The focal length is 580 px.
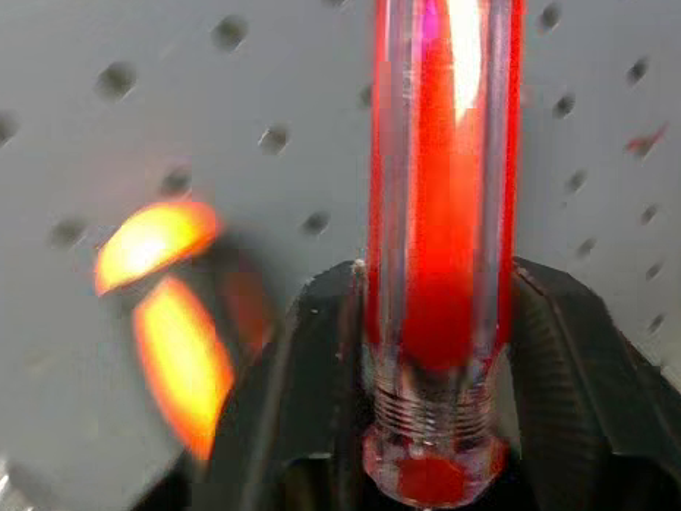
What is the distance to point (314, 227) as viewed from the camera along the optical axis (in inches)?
5.39

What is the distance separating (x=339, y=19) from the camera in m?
0.119

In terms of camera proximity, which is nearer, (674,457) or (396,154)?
(674,457)

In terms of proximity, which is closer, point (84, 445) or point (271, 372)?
point (271, 372)

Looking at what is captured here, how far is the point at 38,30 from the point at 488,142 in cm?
8.7

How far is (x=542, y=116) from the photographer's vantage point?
0.474 feet

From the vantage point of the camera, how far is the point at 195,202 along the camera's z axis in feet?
0.417

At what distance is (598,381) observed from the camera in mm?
66

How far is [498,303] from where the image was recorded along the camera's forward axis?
0.274 ft

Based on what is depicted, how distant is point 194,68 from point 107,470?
4.02 inches

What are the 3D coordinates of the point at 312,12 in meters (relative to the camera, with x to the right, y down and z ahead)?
(-0.006, -0.051, 0.117)

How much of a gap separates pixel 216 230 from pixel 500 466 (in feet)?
0.251

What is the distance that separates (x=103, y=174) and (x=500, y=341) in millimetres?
87

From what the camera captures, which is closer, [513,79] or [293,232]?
[513,79]

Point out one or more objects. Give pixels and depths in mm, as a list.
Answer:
- red-handled screwdriver (443, 167): 78 mm

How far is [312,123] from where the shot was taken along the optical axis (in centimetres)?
12.8

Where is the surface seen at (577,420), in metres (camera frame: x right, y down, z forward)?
(0.027, 0.019, 0.065)

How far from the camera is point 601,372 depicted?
0.219 feet
